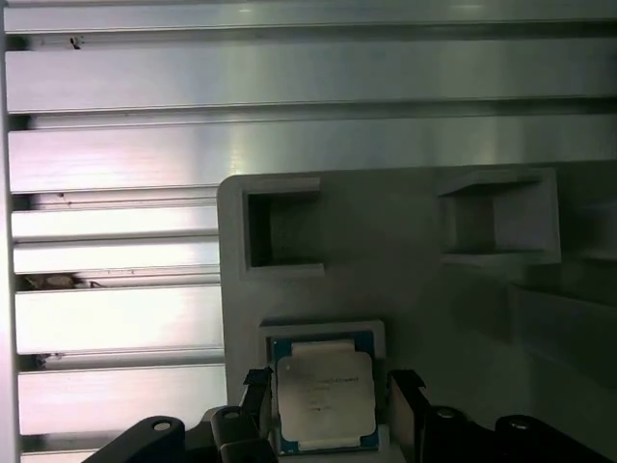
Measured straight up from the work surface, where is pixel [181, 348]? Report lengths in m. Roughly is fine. 0.00 m.
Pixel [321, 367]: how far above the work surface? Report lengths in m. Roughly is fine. 0.02 m.
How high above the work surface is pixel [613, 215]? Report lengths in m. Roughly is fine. 0.03 m.
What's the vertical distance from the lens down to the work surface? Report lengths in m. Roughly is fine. 0.19 m.
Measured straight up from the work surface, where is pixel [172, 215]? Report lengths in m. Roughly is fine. 0.00 m.
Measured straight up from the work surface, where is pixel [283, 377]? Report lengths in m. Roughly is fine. 0.02 m.
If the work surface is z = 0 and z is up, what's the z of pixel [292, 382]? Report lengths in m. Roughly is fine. 0.02 m.
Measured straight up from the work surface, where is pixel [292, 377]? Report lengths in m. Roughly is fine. 0.02 m.
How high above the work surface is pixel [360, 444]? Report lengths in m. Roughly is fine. 0.02 m.
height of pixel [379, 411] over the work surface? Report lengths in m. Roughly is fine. 0.02 m.
